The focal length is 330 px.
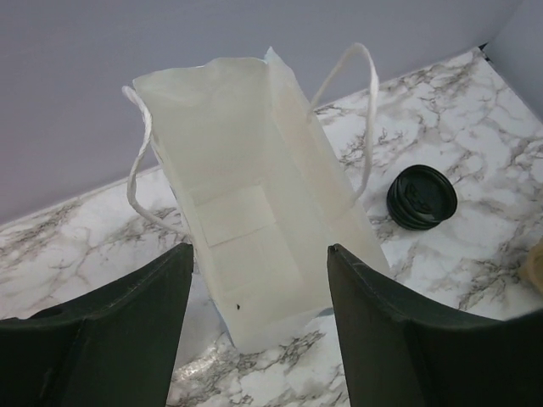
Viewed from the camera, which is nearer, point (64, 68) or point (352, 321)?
point (352, 321)

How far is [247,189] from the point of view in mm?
518

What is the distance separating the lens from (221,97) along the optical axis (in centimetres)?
30.8

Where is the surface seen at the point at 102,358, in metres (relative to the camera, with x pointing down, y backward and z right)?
(0.032, -0.069, -0.036)

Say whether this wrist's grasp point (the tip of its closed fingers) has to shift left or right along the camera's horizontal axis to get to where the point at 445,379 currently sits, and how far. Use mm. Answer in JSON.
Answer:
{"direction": "right", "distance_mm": 35}

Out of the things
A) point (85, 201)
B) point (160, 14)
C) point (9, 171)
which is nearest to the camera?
point (160, 14)

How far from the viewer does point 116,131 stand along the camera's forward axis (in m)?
0.421

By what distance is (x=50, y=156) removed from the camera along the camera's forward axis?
0.406m

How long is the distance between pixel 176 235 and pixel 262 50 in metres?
0.278

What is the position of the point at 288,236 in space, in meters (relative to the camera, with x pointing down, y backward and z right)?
(0.042, -0.495, 0.021)

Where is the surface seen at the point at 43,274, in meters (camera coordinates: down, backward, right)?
(0.091, -0.447, -0.313)

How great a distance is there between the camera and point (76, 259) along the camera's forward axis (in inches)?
18.03

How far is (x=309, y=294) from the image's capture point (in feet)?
1.530

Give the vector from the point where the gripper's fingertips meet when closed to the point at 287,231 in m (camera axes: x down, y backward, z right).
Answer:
(0.016, -0.348, 0.026)

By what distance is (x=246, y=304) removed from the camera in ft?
1.492

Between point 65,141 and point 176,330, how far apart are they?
370mm

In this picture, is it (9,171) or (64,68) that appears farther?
(9,171)

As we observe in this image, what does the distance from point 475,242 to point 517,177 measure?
15.7cm

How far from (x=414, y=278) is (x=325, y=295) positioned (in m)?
0.139

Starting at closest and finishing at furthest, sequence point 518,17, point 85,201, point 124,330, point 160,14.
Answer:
1. point 124,330
2. point 160,14
3. point 85,201
4. point 518,17

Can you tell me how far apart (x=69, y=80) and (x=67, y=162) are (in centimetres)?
13.7

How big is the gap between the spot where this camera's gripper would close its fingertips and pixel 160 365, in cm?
6.2

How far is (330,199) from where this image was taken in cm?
26.3

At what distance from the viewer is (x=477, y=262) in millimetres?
504

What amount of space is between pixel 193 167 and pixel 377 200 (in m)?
0.291

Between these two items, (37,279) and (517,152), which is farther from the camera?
(517,152)

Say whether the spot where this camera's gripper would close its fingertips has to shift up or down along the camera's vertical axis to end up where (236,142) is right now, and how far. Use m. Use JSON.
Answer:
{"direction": "up", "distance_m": 0.097}
